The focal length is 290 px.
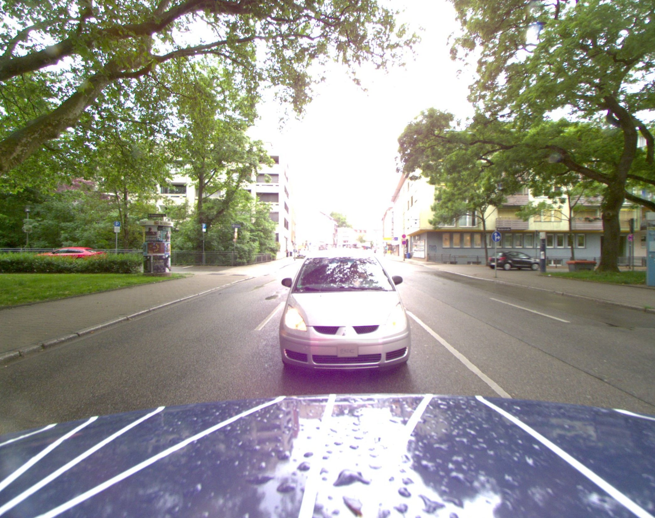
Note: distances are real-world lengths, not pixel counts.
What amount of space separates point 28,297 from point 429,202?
33057mm

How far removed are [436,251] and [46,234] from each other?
39583 millimetres

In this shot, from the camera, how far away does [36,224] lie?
23.2 m

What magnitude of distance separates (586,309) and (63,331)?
42.7 ft

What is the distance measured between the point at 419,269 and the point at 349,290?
1879 centimetres

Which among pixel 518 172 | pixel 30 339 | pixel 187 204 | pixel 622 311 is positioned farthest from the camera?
pixel 187 204

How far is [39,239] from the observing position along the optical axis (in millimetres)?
26096

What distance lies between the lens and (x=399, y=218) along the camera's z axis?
6524cm

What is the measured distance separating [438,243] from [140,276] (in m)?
30.4

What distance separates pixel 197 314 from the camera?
7.81m

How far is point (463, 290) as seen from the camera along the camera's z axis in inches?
456

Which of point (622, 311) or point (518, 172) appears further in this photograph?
point (518, 172)

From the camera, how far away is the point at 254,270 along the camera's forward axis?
2190 cm

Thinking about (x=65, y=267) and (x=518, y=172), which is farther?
(x=518, y=172)

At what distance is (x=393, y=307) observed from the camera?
12.4ft

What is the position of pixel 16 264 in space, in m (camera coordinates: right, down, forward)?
(-17.42, 0.29, 16.45)

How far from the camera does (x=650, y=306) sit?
8.07 m

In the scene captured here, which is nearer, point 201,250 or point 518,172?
point 518,172

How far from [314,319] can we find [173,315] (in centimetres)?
580

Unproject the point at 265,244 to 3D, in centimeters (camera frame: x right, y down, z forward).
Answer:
(-708, -174, 3302)

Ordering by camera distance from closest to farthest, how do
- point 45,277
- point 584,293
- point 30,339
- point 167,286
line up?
point 30,339 < point 584,293 < point 167,286 < point 45,277

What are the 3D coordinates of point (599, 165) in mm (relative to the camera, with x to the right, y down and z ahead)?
(18088, -6216, 18400)

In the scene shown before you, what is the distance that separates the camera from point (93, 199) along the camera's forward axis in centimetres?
2772
